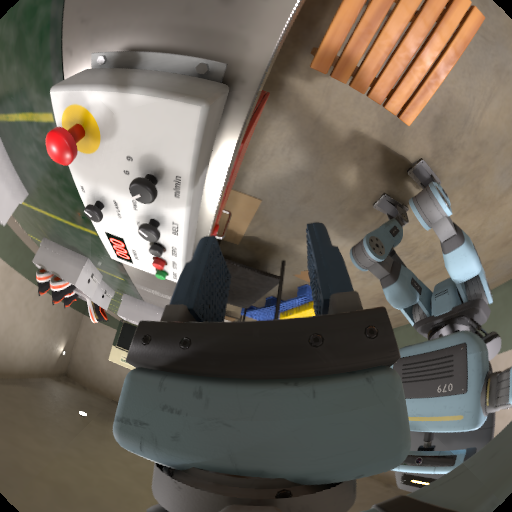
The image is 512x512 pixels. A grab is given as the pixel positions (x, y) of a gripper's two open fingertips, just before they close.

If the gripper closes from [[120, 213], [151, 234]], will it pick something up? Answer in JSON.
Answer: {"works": false, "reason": "slips"}

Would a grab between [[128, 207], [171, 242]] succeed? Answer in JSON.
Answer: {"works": true}

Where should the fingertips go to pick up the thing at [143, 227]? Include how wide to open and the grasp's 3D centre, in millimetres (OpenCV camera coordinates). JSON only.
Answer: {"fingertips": [[136, 215], [170, 234]], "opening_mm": 51, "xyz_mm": [-127, -39, 238]}

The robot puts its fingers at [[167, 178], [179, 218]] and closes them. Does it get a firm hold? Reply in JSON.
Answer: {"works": false, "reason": "slips"}

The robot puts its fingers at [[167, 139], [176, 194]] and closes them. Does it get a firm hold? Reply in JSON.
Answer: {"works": false, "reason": "misses"}

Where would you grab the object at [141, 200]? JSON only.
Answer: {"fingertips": [[129, 167], [169, 196]]}

